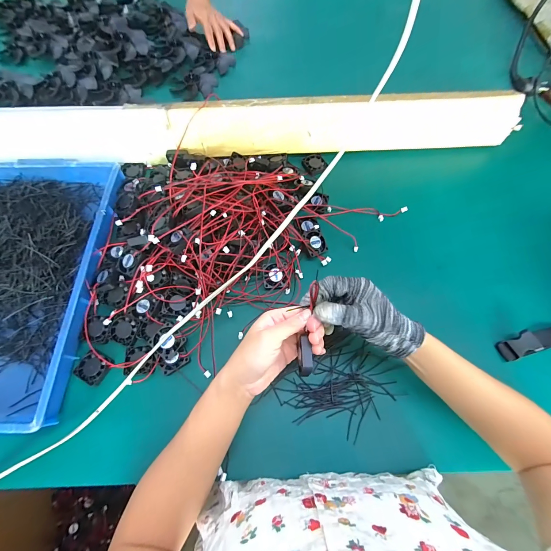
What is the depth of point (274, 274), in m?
0.429
